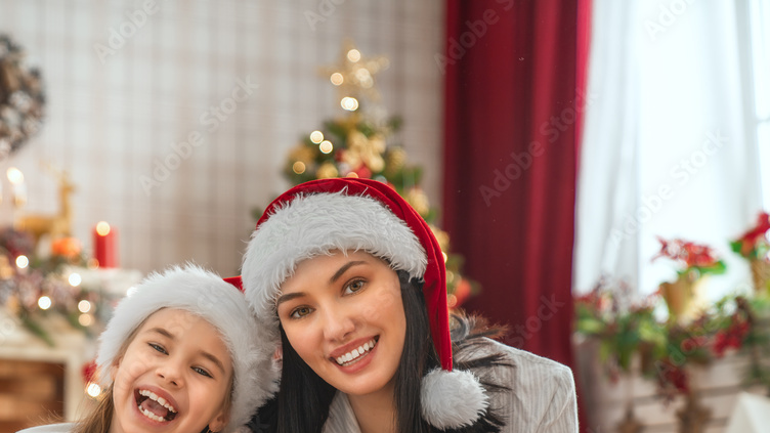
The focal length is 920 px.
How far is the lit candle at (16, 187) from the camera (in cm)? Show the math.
Endpoints: (12, 166), (21, 207)
Actual size ≈ 19.3 cm
Size in pixels = √((21 - 12)² + (207 - 166)²) = 42 px
Depth = focal length × actual size / size in pixels = 920 × 19.3 / 42 = 422.8 cm
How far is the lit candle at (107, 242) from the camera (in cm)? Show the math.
Endpoints: (104, 221), (106, 268)
Actual size ≈ 22.5 cm
Size in pixels = √((106 - 104)² + (268 - 221)²) = 47 px
Depth = focal length × actual size / size in pixels = 920 × 22.5 / 47 = 440.4 cm
